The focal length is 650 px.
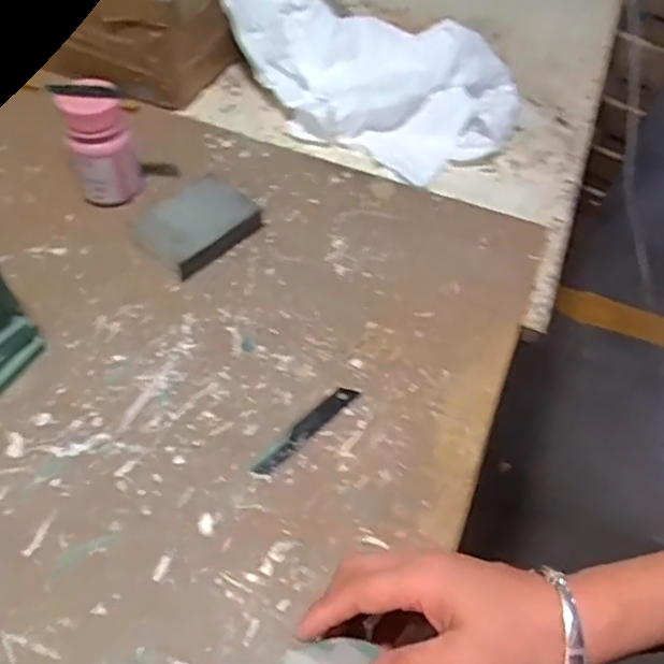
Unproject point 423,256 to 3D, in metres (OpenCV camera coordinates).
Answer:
(0.083, -0.069, 0.588)

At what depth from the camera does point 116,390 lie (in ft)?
1.589

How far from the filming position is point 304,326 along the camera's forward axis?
0.537 m

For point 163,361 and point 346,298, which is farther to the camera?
point 346,298

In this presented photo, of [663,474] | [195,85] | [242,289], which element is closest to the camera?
[242,289]

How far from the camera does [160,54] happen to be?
2.255 feet

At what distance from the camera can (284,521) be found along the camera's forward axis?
1.401 ft

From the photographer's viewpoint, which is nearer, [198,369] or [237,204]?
[198,369]

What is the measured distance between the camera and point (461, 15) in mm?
957

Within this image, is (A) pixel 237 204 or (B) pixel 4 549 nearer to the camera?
(B) pixel 4 549

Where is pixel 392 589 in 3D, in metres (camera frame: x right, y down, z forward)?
(0.030, 0.127, 0.321)

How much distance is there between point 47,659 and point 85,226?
1.203ft

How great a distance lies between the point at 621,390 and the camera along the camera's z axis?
63.34 inches

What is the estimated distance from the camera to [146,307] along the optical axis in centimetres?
53.6

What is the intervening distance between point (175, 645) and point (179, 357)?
8.22 inches

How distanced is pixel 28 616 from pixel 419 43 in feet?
2.260

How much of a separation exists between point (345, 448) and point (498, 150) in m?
0.423

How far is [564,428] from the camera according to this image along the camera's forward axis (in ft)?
5.007

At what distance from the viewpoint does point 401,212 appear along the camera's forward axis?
62.5 centimetres

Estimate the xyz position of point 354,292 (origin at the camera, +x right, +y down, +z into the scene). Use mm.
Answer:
(19, -34, 567)

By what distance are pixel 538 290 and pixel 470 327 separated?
95 mm

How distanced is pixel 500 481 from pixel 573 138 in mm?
896

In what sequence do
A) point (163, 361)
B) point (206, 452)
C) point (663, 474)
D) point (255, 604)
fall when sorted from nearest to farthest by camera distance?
point (255, 604) → point (206, 452) → point (163, 361) → point (663, 474)
